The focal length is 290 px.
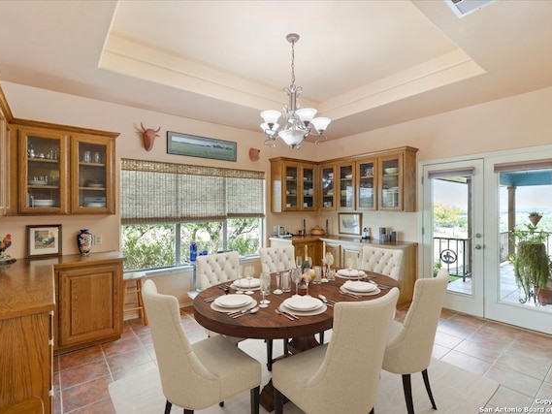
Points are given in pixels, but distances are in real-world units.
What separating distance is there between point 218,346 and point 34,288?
1310 millimetres

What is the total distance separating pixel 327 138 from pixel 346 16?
3003mm

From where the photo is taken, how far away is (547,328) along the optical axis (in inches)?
125

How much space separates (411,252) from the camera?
4224 millimetres

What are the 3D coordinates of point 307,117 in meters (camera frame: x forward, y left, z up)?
(2.51, -0.27, 0.77)

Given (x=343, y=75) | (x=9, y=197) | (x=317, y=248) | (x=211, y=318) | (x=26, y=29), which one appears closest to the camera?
(x=211, y=318)

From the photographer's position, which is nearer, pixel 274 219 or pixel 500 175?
pixel 500 175

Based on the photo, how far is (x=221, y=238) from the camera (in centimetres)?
463

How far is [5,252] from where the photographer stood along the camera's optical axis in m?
3.03

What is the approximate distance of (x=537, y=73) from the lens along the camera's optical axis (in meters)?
2.80

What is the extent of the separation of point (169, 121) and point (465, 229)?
428cm

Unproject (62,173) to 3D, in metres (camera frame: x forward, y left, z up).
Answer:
(3.08, 2.22, 0.35)

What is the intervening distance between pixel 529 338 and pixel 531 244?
1.03m

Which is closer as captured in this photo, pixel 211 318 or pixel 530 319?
pixel 211 318

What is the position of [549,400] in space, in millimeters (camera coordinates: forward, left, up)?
(2105, -1999, -1417)

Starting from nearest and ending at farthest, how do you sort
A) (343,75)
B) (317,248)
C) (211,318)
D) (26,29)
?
(211,318), (26,29), (343,75), (317,248)

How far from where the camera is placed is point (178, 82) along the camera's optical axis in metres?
3.17

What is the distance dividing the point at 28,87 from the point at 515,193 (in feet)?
18.4

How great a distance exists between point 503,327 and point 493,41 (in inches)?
122

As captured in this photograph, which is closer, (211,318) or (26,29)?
(211,318)

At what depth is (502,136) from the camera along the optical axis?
3484 mm

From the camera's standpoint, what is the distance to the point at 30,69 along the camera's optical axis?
2.78 metres

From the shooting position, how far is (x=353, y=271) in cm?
273
